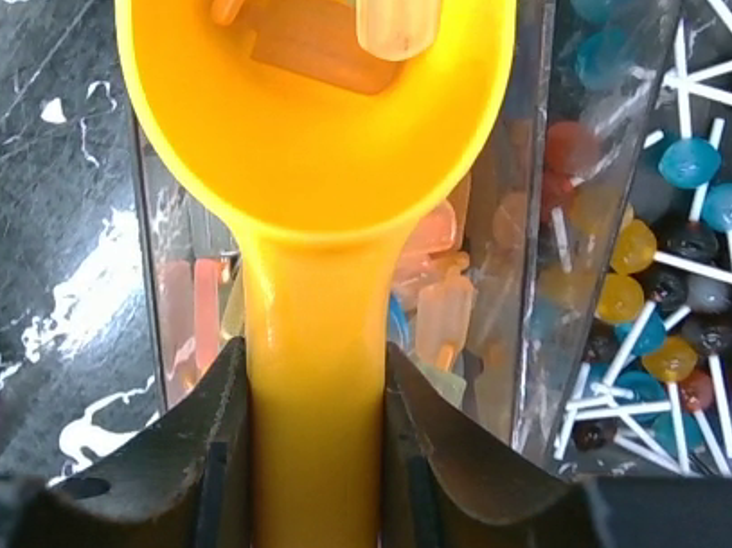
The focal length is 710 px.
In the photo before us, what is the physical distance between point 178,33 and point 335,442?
6.9 centimetres

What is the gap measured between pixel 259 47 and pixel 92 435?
146 millimetres

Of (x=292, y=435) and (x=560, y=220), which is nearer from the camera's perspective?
(x=292, y=435)

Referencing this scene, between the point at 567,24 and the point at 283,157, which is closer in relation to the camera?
the point at 283,157

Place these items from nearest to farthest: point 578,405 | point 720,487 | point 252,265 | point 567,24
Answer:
point 720,487 → point 252,265 → point 567,24 → point 578,405

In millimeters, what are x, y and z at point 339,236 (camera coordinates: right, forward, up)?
(-4, 101, 5)

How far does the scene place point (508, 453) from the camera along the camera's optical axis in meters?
0.089

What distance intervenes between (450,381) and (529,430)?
0.030m

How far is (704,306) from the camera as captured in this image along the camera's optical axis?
208 mm

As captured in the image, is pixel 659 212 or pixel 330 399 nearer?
pixel 330 399

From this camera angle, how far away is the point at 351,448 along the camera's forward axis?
4.40 inches

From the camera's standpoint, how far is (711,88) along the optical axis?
19.0 centimetres

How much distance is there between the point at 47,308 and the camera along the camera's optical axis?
0.655 ft

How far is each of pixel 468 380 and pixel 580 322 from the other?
1.39 inches

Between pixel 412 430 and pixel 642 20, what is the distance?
5.34 inches

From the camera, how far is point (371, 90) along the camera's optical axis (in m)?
0.124

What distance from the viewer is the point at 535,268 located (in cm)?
19.0

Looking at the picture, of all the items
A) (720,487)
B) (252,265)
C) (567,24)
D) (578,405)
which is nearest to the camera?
(720,487)

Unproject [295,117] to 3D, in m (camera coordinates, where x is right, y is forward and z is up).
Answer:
(-0.012, 0.120, 0.027)

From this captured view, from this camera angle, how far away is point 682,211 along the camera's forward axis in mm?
205

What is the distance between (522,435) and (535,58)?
0.345ft

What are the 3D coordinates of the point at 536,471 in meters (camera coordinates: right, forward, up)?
(0.020, 0.084, -0.023)

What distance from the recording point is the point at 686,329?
8.45 inches
